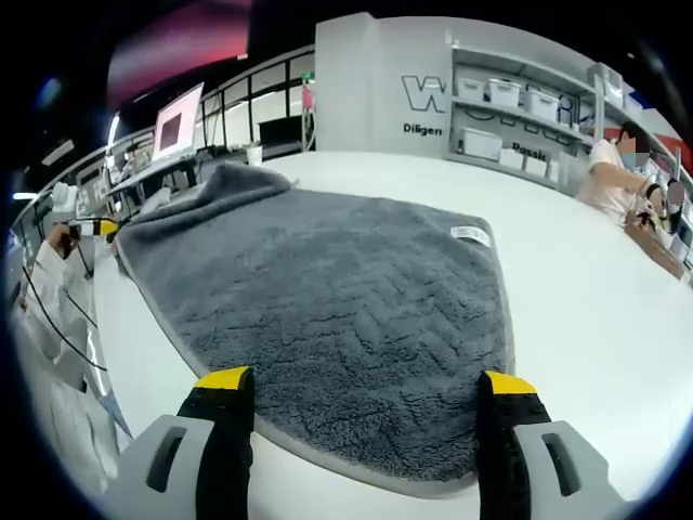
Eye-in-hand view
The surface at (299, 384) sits 111 mm from the camera.
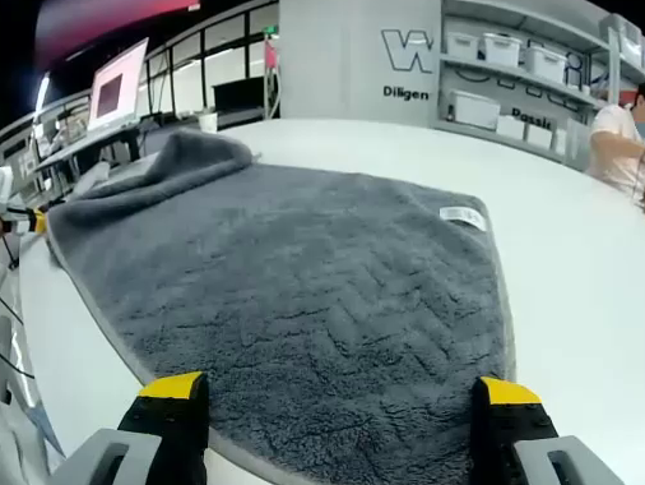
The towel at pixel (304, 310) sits 155 mm from the camera.
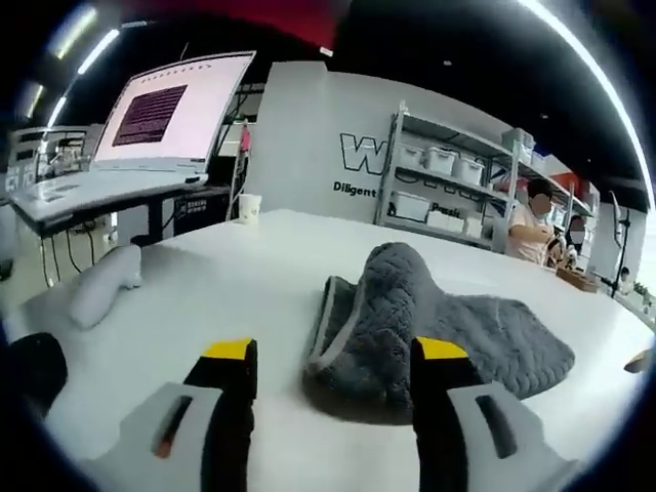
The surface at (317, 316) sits 269 mm from the camera.
